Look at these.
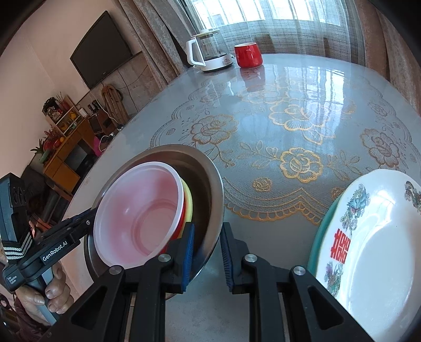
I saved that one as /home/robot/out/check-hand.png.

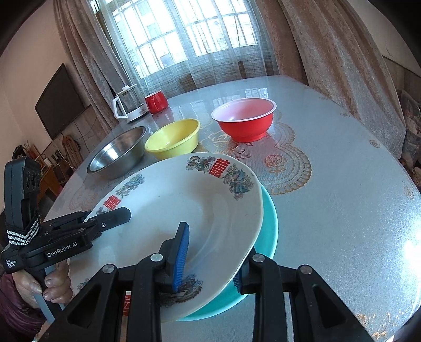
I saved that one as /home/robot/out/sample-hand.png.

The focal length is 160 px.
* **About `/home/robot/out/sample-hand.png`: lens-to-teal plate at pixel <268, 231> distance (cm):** 14.1
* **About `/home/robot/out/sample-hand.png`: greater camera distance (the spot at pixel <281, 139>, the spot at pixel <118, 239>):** spot at pixel <281, 139>
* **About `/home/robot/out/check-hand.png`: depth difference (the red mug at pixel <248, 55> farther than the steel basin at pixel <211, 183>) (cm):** 25.4
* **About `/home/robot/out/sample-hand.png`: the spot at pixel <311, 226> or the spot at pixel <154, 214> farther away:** spot at pixel <154, 214>
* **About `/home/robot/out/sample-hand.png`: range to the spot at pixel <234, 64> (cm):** 83.8
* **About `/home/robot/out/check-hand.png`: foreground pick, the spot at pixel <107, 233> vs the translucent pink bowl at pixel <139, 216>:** spot at pixel <107, 233>
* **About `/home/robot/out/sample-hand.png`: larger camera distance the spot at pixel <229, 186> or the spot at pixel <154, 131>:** spot at pixel <154, 131>
